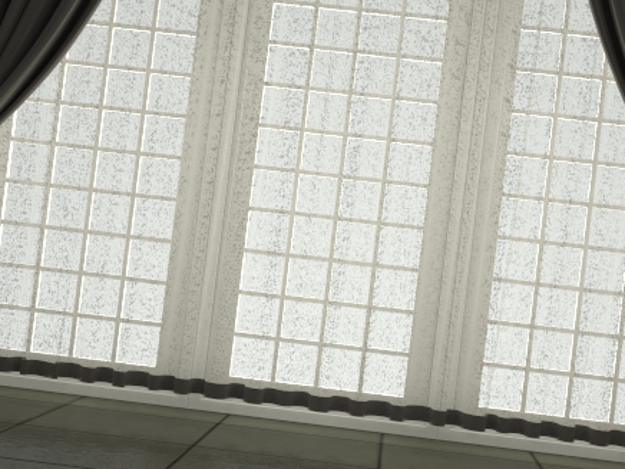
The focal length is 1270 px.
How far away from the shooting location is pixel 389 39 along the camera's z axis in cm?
479

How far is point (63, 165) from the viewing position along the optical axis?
486 cm

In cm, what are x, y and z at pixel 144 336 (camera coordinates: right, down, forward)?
(-64, 39, 484)

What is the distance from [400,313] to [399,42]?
1018 millimetres

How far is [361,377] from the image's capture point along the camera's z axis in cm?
468

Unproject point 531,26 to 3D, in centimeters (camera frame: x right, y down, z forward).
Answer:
(81, -77, 469)

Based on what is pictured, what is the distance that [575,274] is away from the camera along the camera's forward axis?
472cm

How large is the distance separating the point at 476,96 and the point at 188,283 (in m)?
1.29

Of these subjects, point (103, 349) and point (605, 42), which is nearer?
point (605, 42)

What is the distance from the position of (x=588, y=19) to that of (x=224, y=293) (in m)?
1.69

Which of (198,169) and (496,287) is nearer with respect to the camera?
(496,287)

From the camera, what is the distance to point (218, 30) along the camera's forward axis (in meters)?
4.83

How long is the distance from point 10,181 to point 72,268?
1.35ft

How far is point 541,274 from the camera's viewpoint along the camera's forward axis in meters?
4.72

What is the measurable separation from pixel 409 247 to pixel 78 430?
1.40 meters

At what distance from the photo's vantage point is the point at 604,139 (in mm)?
4683

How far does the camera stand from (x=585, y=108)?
4.65 meters

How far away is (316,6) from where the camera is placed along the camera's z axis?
4739 mm

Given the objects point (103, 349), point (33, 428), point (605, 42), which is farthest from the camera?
point (103, 349)

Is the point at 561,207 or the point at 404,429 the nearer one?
the point at 561,207

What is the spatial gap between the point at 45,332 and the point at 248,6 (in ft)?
4.79

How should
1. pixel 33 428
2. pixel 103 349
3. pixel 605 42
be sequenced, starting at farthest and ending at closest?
pixel 103 349 > pixel 605 42 > pixel 33 428

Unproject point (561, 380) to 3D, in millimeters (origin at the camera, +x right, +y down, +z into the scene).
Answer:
(929, 546, 4710)
